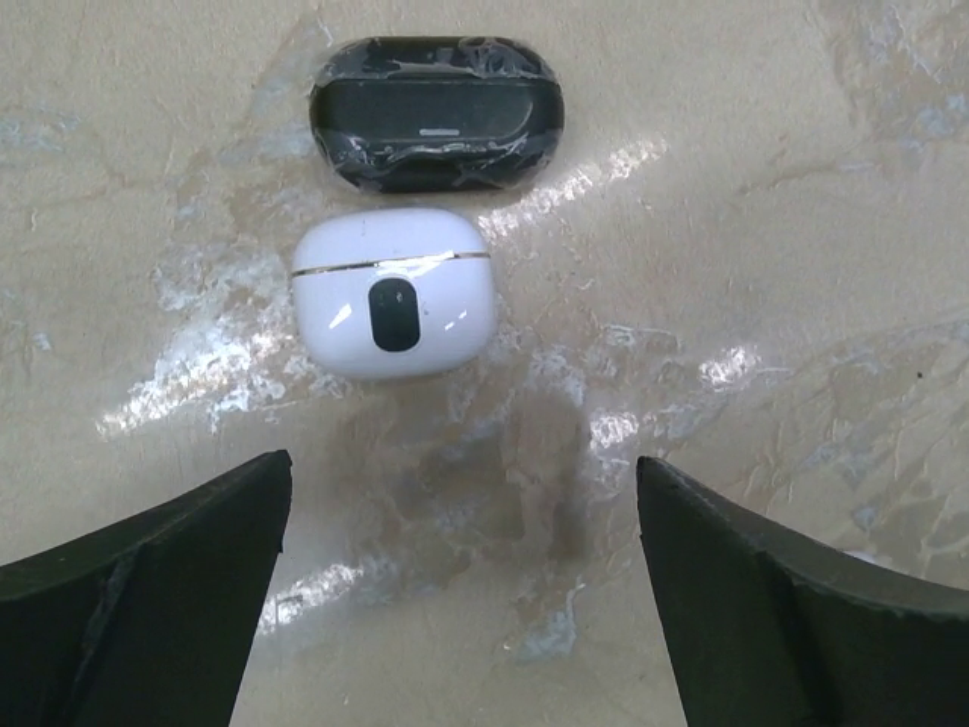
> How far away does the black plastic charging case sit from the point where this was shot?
5.8 inches or so.
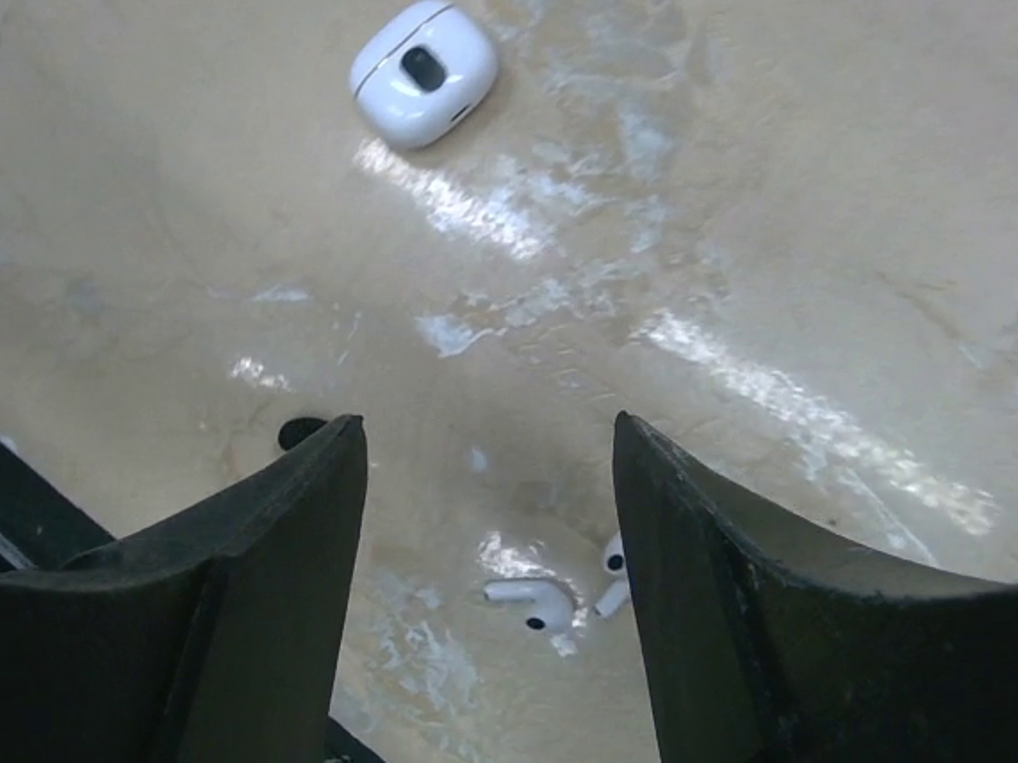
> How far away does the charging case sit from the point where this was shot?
9.9 inches or so.
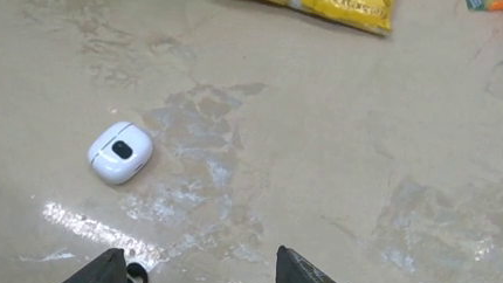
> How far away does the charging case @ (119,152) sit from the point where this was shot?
15.1 inches or so.
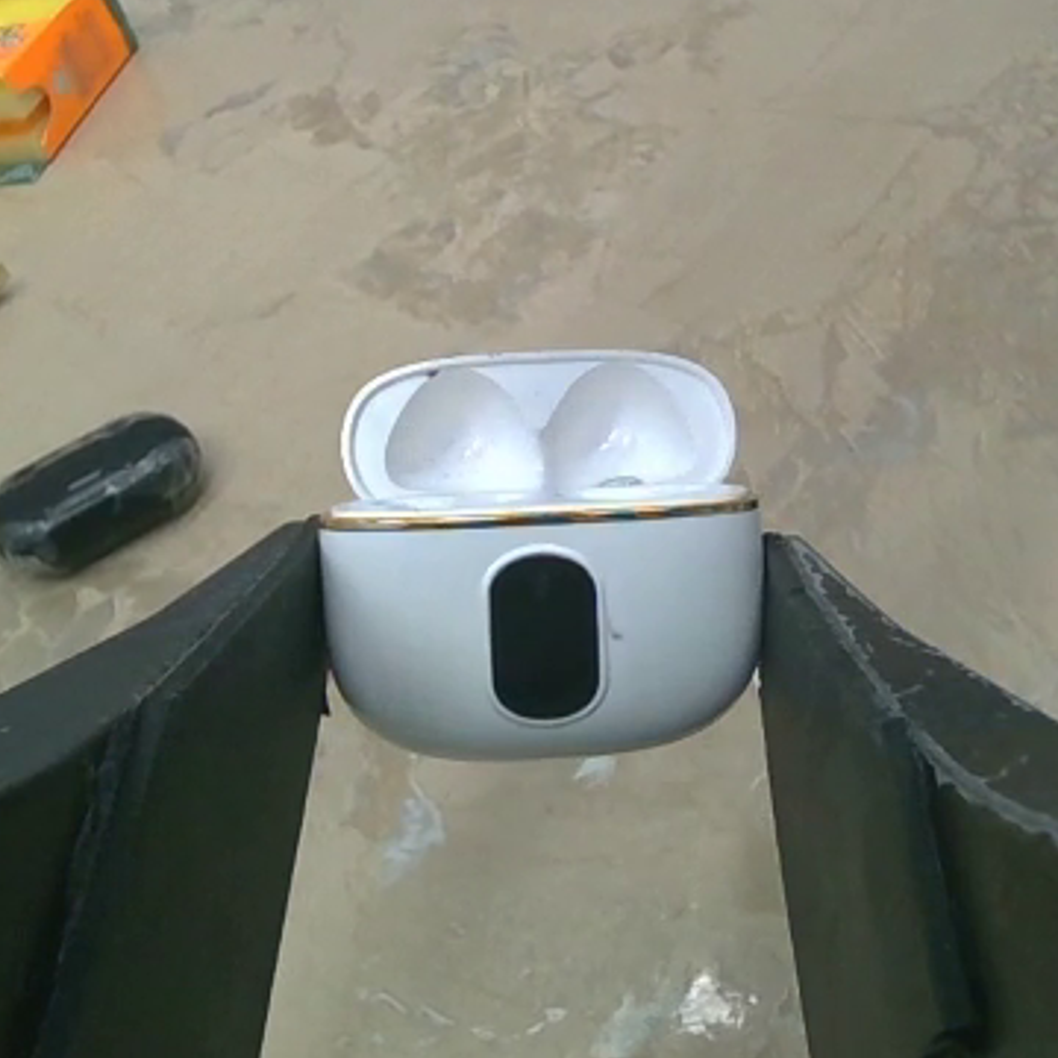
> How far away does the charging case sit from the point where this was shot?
5.0 inches or so.
